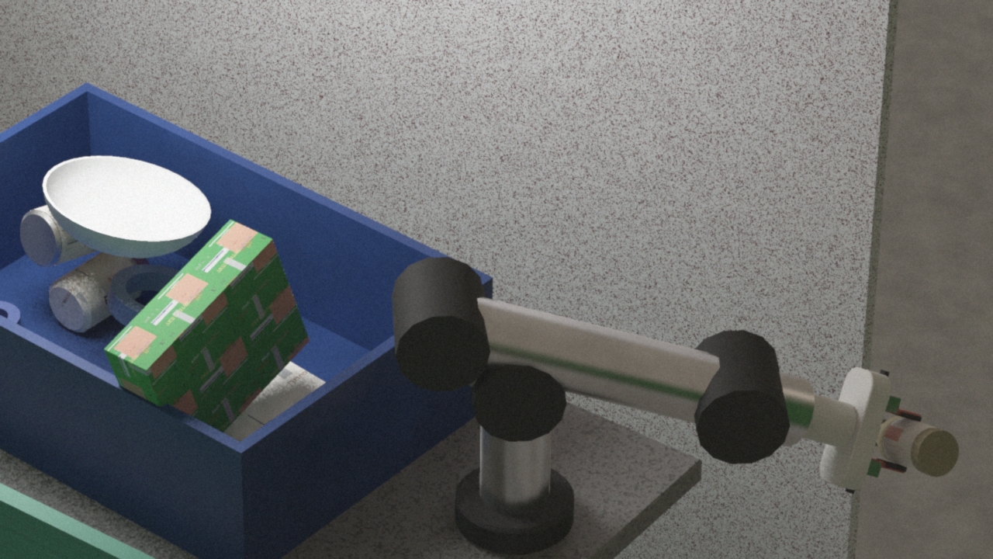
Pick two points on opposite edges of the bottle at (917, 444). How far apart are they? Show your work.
Real size ≈ 4.8 cm
Edges: (910, 467), (925, 423)
Size in the image = √((925 − 910)² + (467 − 423)²) = 46 px
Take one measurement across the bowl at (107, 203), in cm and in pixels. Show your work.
Real size ≈ 18.1 cm
Edges: (44, 191), (206, 223)
Size in the image = √((206 − 44)² + (223 − 191)²) = 165 px
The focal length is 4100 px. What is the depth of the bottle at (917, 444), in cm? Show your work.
Depth = focal length × real size ÷ size in the image = 4100 × 4.8 ÷ 46 = 427.8 cm
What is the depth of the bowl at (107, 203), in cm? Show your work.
Depth = focal length × real size ÷ size in the image = 4100 × 18.1 ÷ 165 = 449.8 cm
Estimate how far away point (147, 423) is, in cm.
420.8
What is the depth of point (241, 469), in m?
4.14
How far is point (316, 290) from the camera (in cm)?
456.5
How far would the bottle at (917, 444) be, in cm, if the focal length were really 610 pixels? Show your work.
Depth = focal length × real size ÷ size in the image = 610 × 4.8 ÷ 46 = 63.7 cm
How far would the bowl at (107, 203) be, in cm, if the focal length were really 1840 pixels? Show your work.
Depth = focal length × real size ÷ size in the image = 1840 × 18.1 ÷ 165 = 201.8 cm
